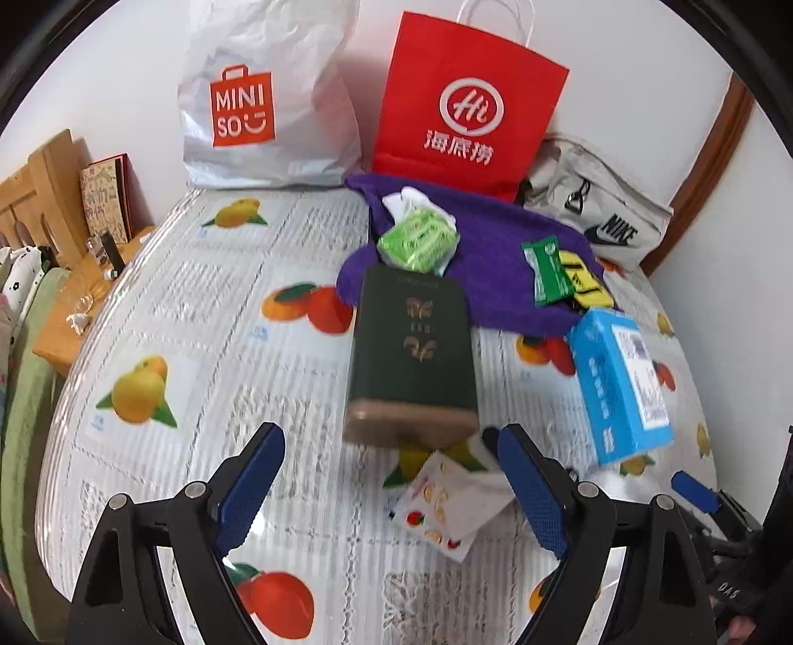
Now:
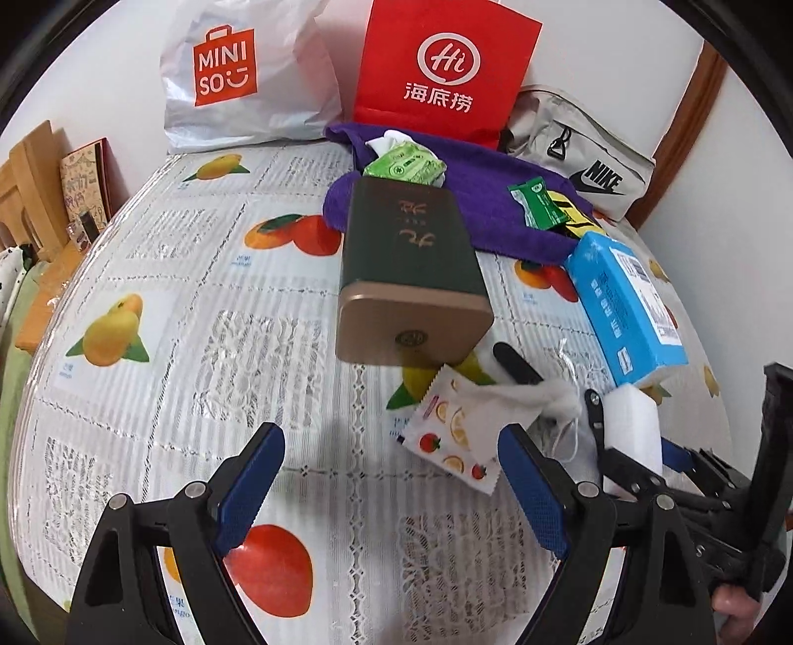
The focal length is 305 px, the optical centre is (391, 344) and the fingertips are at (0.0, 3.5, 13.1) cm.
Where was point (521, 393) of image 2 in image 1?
[497, 481]
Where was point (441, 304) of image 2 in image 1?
[435, 420]
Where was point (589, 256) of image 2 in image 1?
[590, 335]
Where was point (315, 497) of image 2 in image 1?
[319, 554]
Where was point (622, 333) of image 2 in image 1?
[610, 415]
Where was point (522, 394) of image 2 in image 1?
[497, 481]
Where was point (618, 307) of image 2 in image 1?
[609, 390]
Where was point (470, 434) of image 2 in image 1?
[448, 514]
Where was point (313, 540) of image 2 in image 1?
[316, 585]
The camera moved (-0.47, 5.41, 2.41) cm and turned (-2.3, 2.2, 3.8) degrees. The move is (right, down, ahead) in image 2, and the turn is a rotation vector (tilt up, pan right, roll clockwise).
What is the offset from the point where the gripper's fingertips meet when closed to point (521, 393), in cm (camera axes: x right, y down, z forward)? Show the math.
Match in image 1: (497, 481)
Lens distortion: too large to triangulate
Estimated depth ~ 17.5 cm
Right of the camera ~ 8.0 cm
Down from the camera ~ 3.0 cm
Offset = (right, down, depth) - fingertips = (8.0, 3.0, 17.5) - (0.0, 3.5, 13.1) = (8.0, -0.5, 4.4) cm
Would the fingertips close on that exact spot? no
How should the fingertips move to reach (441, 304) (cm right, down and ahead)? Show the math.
Match in image 1: (435, 420)
Lens distortion: small
Corrected for the turn = (435, 420) rotated by (2.3, -2.2, -3.8) degrees = (427, 404)
Parallax in y = 404 - 304 = 100 px
Pixels from centre = 404 - 344 = 60 px
Depth = (focal length * move down - pixels from centre * move ahead) / parallax = (305 * 5.41 - 60 * 2.41) / 100 = (1650.05 - 144.6) / 100 = 1505.45 / 100 = 15.1 cm
Right of the camera = (x - centre x) * depth / focal length = (441 - 391) * 15.1 / 305 = 2.5 cm
Down from the camera = (y - centre y) * depth / focal length = (304 - 344) * 15.1 / 305 = -2.0 cm
Offset = (right, down, depth) - fingertips = (2.5, -2.0, 15.1) - (0.0, 3.5, 13.1) = (2.5, -5.5, 2.0) cm
Would the fingertips close on that exact spot? no
